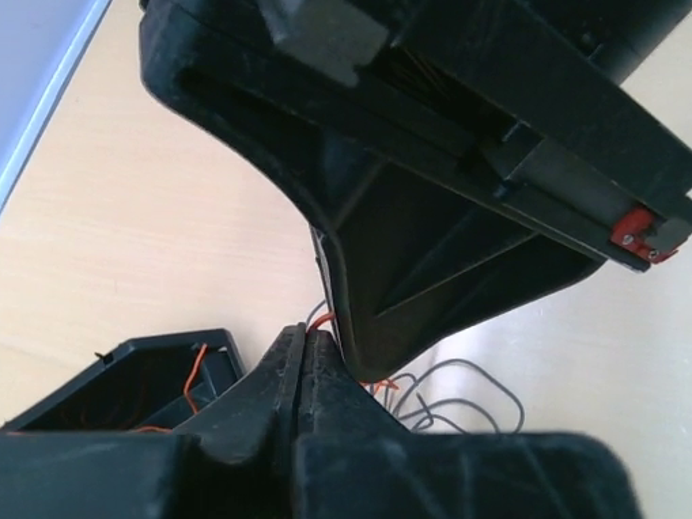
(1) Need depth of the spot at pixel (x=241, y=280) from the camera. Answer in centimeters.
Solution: 39.4 cm
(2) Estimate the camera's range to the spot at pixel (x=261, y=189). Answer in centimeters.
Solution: 42.3 cm
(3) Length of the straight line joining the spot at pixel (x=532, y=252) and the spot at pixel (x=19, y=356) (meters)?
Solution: 0.444 m
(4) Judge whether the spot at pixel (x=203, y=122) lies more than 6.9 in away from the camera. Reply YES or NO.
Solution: NO
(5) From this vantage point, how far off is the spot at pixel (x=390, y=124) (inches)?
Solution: 3.1 in
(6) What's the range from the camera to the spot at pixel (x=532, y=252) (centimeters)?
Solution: 12.7 cm
